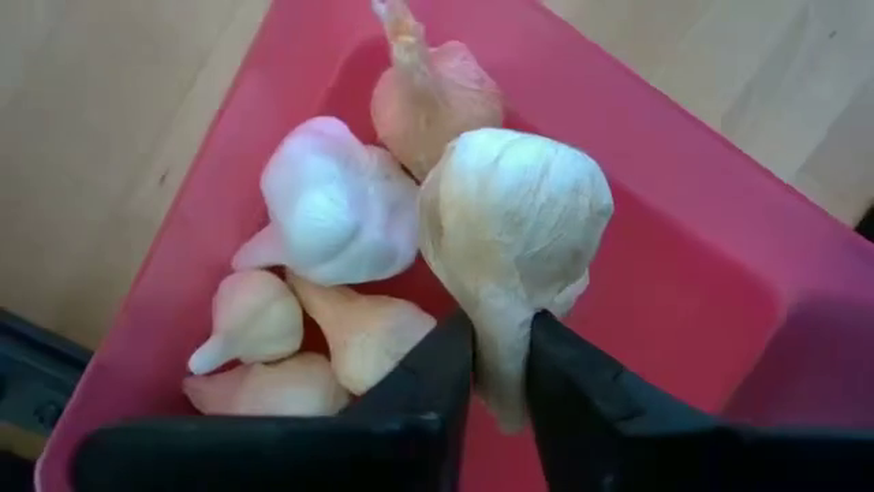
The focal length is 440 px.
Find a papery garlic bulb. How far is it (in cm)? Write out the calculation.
Position in the image: (256, 308)
Edge pixels: (233, 275), (249, 360)
Size in the image = √((249 - 233)² + (360 - 275)²) = 86 px
True size ≈ 3.2 cm
Distance from the camera = focal length · true size / size in the image = 440 · 3.2 / 86 = 16.4 cm
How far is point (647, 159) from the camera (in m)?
0.20
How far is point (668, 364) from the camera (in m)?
0.22
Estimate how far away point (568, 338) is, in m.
0.08
